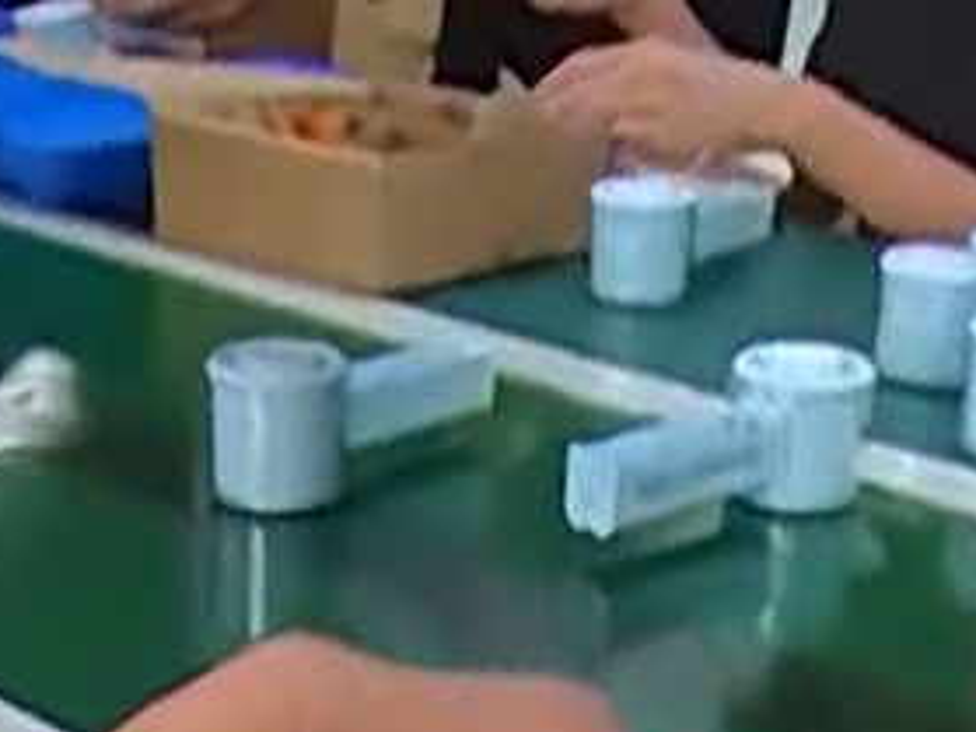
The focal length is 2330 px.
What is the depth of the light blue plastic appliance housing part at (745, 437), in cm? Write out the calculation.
Edges: (567, 455), (868, 418)
Actual span ≈ 12.4 cm
Span in the image = √((868 - 567)² + (455 - 418)²) = 303 px
Depth = focal length × actual span / span in the image = 2330 × 12.4 / 303 = 95.4 cm
